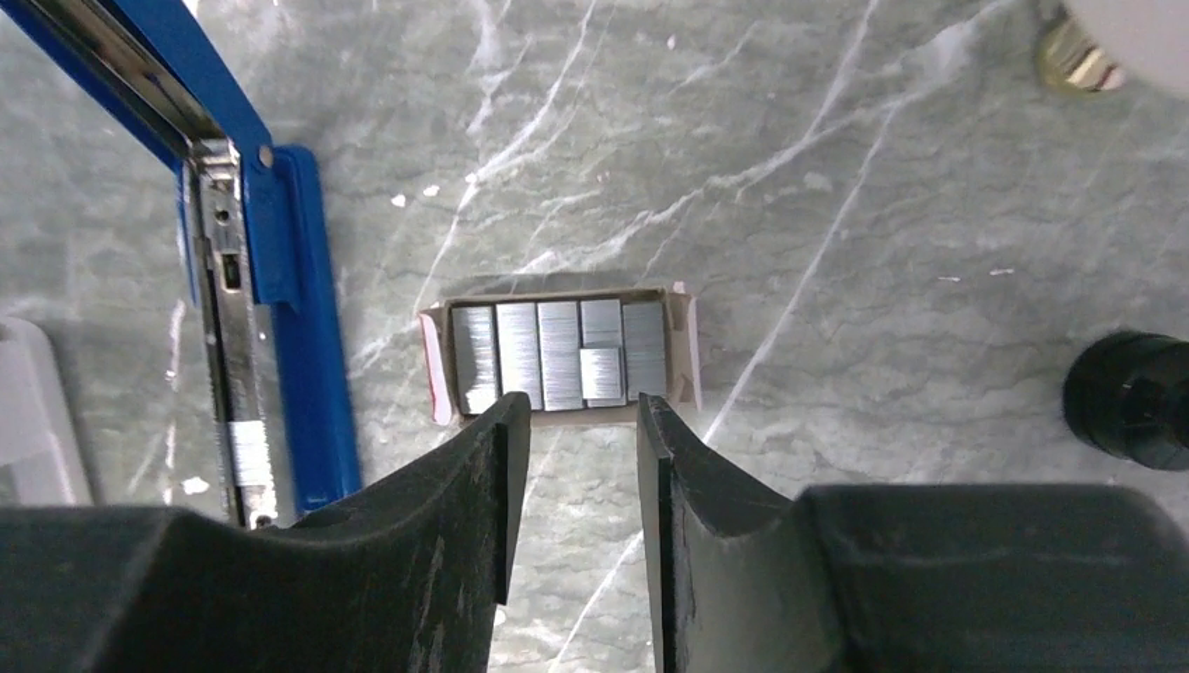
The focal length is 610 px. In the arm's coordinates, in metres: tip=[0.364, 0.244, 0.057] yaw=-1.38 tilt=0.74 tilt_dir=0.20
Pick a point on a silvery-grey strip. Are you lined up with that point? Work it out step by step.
Silvery-grey strip: pixel (513, 314)
Spot straight below the gripper: (590, 375)
Error right in the picture ≈ -0.025 m
Error up in the picture ≈ 0.019 m
Picture right, in the arm's axes = (cos(yaw), sin(yaw)) = (cos(-1.38), sin(-1.38)) = (0.190, -0.982)
Picture up, in the arm's axes = (-sin(yaw), cos(yaw)) = (0.982, 0.190)
Move = error right × picture right + error up × picture up = -0.025 × (0.190, -0.982) + 0.019 × (0.982, 0.190) = (0.014, 0.028) m
Goal = tip + move = (0.364, 0.244) + (0.014, 0.028) = (0.378, 0.272) m
Length of the move = √(0.014² + 0.028²) = 0.031 m
Lined up (within 0.02 m)? 0.031 ≥ 0.02, so no
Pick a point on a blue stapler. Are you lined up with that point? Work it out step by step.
Blue stapler: pixel (129, 45)
Spot straight below the gripper: (590, 375)
Error right in the picture ≈ -0.098 m
Error up in the picture ≈ 0.084 m
Picture right, in the arm's axes = (cos(yaw), sin(yaw)) = (cos(-1.38), sin(-1.38)) = (0.190, -0.982)
Picture up, in the arm's axes = (-sin(yaw), cos(yaw)) = (0.982, 0.190)
Move = error right × picture right + error up × picture up = -0.098 × (0.190, -0.982) + 0.084 × (0.982, 0.190) = (0.064, 0.112) m
Goal = tip + move = (0.364, 0.244) + (0.064, 0.112) = (0.428, 0.356) m
Length of the move = √(0.064² + 0.112²) = 0.129 m
Lined up (within 0.02 m)? 0.129 ≥ 0.02, so no
